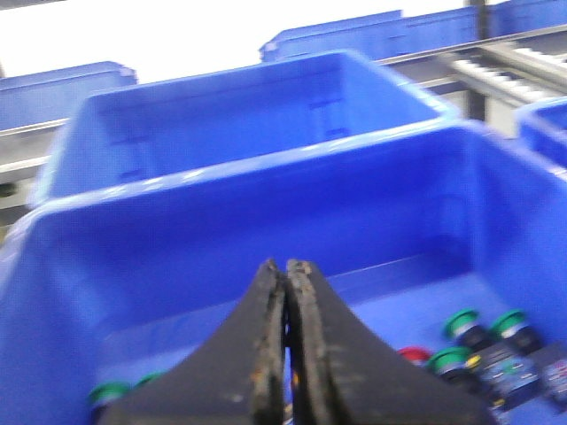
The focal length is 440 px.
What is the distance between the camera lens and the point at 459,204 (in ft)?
1.441

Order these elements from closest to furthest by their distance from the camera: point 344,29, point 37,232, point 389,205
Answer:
point 37,232
point 389,205
point 344,29

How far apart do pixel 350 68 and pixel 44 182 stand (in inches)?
16.32

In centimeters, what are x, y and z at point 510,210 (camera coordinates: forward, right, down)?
(39.0, 20.1, 1.4)

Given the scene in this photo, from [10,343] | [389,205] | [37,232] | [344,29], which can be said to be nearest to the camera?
[10,343]

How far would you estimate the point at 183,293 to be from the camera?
427 mm

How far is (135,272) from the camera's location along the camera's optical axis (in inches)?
15.73

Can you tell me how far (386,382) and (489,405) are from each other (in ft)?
1.038

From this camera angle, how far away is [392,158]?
40.1 centimetres

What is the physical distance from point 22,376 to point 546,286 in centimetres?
40.0

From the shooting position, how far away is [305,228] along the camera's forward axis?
42.0 cm

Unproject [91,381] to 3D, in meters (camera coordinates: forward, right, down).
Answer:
(0.385, -0.168, 0.163)

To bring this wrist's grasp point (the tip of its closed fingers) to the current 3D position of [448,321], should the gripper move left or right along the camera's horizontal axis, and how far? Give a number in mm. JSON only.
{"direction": "right", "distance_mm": 141}

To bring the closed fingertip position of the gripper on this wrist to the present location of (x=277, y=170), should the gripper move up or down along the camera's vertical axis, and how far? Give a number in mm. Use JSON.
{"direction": "up", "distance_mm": 54}

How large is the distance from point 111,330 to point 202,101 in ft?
1.073

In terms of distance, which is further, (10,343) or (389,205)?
(389,205)

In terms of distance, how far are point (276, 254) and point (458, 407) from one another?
0.376 metres

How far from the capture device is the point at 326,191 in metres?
0.402

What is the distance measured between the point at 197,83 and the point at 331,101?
0.200 metres

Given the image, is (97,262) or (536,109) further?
(536,109)

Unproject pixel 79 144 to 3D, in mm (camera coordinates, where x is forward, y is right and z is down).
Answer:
(499, -232, -57)

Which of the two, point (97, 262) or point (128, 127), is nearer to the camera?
point (97, 262)

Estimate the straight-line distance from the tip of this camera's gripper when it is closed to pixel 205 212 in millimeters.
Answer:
275

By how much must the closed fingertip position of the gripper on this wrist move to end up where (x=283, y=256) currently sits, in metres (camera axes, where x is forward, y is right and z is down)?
(0.315, -0.001, 0.028)

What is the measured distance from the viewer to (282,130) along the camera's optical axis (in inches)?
26.05

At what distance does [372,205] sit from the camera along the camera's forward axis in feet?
1.396

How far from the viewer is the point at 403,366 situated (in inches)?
2.65
